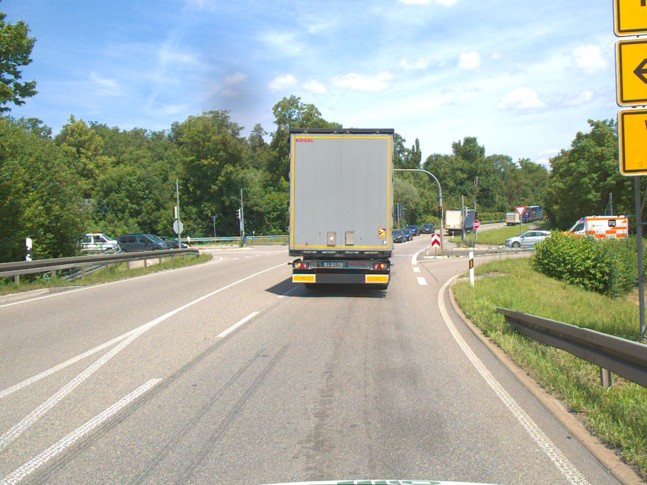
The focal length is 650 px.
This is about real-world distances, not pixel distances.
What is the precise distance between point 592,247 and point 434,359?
1681 cm

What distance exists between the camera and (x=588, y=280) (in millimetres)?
22623

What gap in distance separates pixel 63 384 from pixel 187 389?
133 cm

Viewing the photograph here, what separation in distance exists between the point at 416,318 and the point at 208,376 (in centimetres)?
581

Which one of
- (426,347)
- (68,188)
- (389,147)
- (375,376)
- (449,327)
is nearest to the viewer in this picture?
(375,376)

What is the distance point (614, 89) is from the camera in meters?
7.32

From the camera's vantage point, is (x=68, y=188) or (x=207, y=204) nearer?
(x=68, y=188)

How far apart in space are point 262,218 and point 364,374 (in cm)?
7294

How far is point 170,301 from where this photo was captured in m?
15.3

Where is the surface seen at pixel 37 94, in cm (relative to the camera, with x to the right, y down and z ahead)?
(-830, -410, 1937)

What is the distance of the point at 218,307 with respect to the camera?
46.1 ft

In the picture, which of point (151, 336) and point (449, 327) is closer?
point (151, 336)

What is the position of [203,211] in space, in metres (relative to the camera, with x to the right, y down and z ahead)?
(-13.75, -3.41, 75.68)

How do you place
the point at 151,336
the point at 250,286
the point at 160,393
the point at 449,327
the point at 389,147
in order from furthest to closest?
the point at 250,286, the point at 389,147, the point at 449,327, the point at 151,336, the point at 160,393

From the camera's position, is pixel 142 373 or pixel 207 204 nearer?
pixel 142 373

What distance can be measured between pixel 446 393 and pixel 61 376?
4.19 metres

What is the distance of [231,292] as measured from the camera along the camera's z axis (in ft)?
57.1

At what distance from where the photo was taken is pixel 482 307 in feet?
39.5

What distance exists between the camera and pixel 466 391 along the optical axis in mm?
6373

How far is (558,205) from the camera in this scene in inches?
2763

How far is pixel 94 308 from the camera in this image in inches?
544

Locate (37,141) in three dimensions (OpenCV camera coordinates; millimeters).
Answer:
(-14734, -4986, 34425)

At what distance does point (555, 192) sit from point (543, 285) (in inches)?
2485
